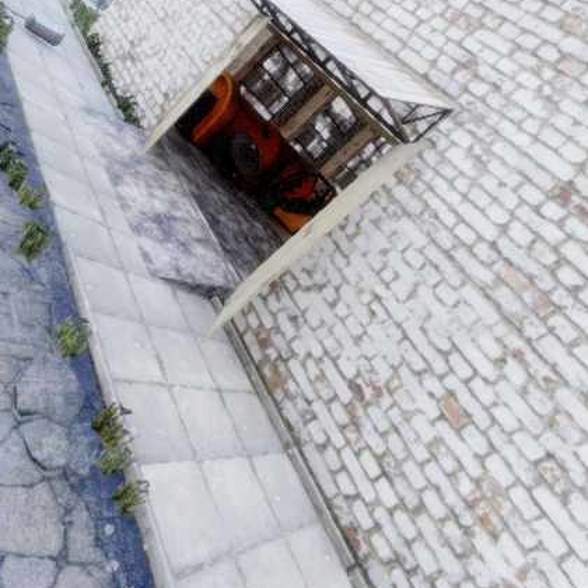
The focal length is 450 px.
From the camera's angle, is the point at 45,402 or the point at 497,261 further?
the point at 497,261

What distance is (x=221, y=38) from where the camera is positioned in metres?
10.8

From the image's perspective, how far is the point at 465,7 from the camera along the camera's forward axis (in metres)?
7.65

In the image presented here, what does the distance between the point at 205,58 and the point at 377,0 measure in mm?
4558

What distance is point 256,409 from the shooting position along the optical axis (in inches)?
276

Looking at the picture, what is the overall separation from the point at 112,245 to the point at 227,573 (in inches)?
183

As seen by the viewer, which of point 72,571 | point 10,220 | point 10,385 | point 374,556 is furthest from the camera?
point 374,556

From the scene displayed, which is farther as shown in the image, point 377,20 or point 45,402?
point 377,20

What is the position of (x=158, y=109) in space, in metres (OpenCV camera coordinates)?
(-3.57, -4.87, 11.34)

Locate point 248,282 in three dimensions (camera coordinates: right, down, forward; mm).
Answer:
(-795, -232, 7719)

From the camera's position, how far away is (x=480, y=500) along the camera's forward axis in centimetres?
599

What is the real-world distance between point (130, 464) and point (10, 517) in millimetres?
1108

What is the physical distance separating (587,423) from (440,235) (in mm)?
3060

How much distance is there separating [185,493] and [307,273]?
4305 mm

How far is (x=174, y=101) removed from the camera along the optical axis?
11.1 metres

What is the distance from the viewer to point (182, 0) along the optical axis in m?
12.1

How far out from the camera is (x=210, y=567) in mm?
4385

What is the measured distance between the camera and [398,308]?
7.05 metres

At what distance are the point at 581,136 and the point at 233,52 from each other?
6.66 m

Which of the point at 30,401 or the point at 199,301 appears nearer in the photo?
the point at 30,401

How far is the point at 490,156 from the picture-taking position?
270 inches

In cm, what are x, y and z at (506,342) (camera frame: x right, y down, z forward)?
(286, 63, 623)

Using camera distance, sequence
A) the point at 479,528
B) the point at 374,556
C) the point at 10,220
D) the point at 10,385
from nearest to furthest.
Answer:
the point at 10,385, the point at 10,220, the point at 479,528, the point at 374,556
